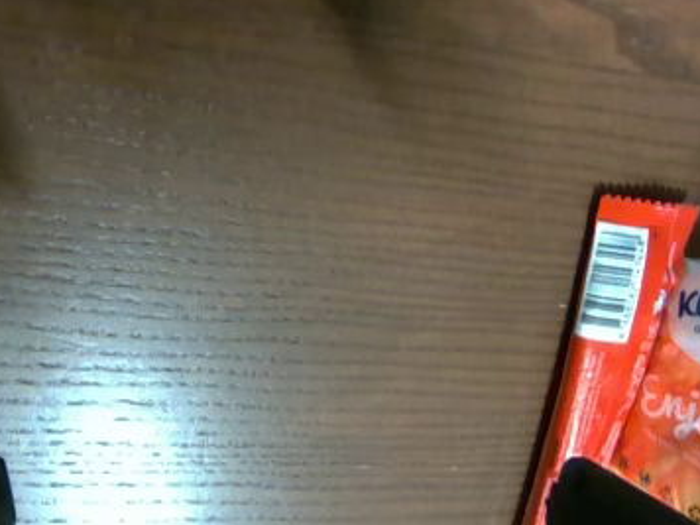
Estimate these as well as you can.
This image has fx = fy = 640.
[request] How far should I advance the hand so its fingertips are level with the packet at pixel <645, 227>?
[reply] 9.2 centimeters from the fingertips.
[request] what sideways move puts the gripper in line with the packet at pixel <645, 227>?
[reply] From here, 10.2 centimeters to the right.
